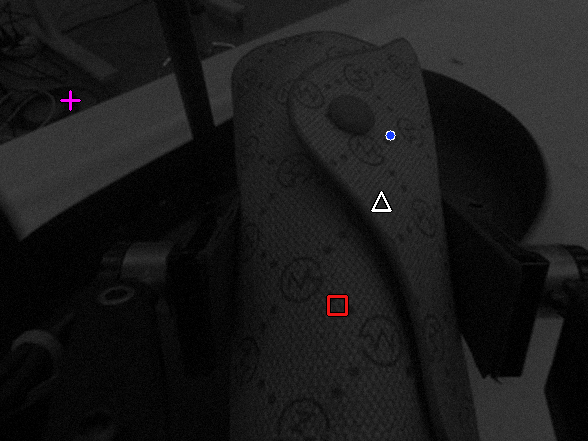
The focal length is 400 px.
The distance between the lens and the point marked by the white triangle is 87 mm.
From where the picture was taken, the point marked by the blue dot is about 96 mm away.
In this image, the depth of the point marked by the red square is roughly 80 mm.
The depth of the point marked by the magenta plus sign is 1308 mm.
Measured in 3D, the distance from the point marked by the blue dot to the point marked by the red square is 44 mm.
